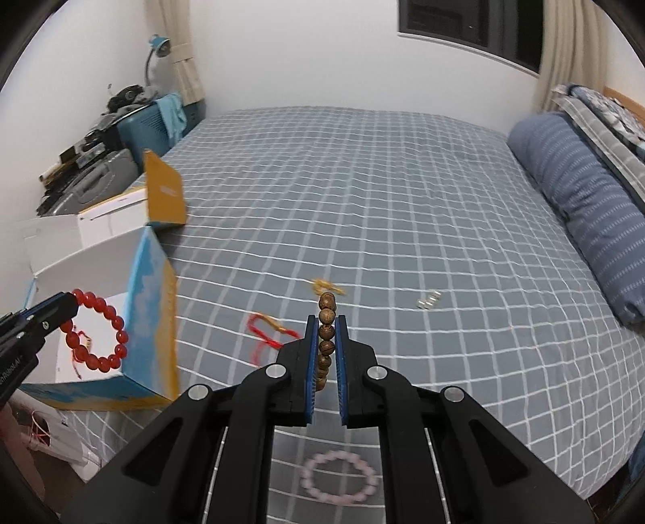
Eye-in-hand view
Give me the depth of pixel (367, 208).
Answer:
Close to 50.9 cm.
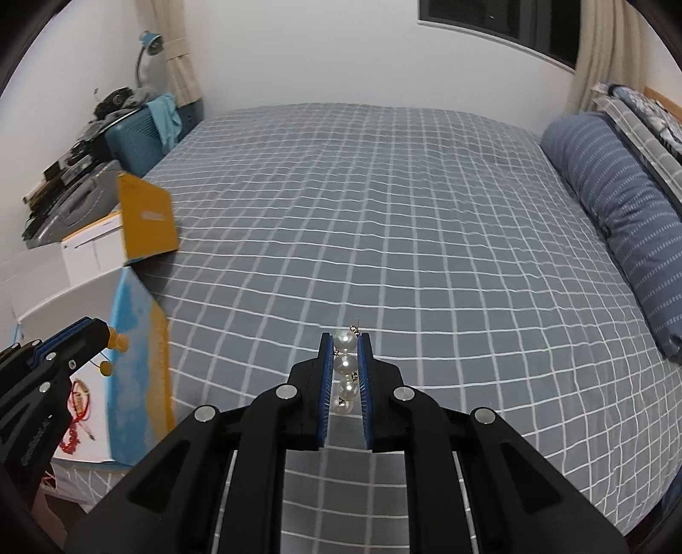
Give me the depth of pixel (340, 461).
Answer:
Close to 21.4 cm.
